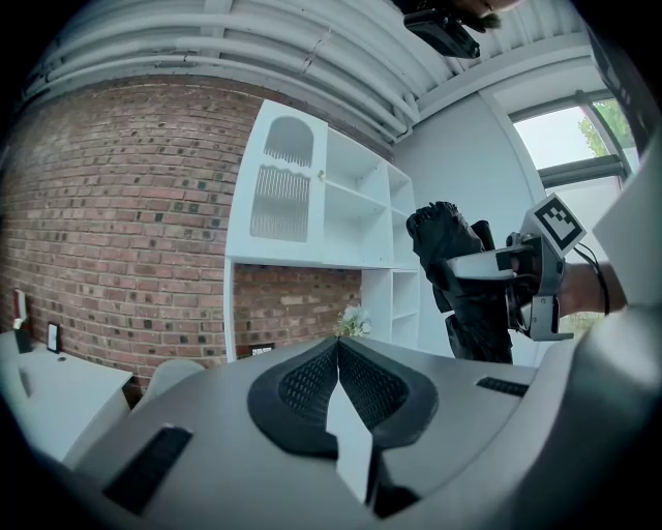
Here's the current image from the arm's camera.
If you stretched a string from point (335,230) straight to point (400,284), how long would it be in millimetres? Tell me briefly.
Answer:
Roughly 563 millimetres in a straight line.
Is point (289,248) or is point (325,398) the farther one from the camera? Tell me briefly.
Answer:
Looks like point (289,248).
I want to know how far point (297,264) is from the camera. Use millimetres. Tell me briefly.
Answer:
618 millimetres.
